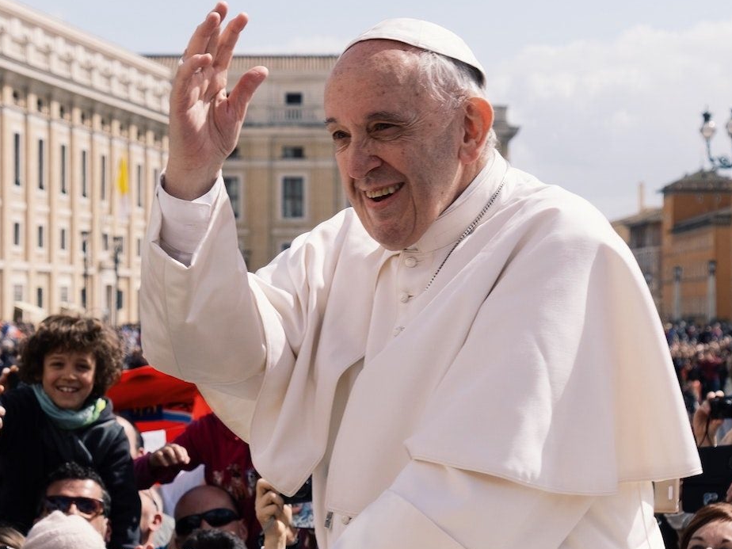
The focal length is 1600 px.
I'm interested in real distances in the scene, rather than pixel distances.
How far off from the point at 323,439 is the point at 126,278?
68.7m

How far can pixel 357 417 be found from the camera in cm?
253

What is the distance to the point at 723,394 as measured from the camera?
6.41m

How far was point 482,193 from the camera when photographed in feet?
8.79

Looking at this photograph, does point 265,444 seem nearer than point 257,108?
Yes

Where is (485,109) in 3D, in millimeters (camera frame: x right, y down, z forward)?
(198, -274, 2666)

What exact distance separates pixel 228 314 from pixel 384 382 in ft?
1.01

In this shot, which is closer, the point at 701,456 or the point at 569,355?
the point at 569,355

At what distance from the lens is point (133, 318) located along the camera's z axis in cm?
6906

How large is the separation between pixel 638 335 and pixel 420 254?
40 centimetres

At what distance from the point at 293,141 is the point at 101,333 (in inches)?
2881

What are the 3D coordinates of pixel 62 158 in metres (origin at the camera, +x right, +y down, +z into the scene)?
(-12.19, -4.65, 64.22)

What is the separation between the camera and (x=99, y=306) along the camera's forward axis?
215 feet

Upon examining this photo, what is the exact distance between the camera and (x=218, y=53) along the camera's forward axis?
8.69 ft

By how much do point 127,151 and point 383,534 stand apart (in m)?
70.2

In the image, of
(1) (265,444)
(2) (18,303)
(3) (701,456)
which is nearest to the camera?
(1) (265,444)

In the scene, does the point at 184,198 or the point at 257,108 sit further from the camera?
the point at 257,108

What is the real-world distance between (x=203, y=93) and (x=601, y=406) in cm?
81

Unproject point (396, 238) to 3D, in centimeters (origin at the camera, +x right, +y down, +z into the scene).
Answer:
(5, -6, 262)

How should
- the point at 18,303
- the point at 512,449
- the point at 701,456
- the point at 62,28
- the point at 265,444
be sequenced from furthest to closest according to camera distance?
the point at 62,28 > the point at 18,303 > the point at 701,456 > the point at 265,444 > the point at 512,449

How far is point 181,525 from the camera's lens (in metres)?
6.02

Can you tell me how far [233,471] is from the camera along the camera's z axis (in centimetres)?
627

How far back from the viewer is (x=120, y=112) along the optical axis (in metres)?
70.1
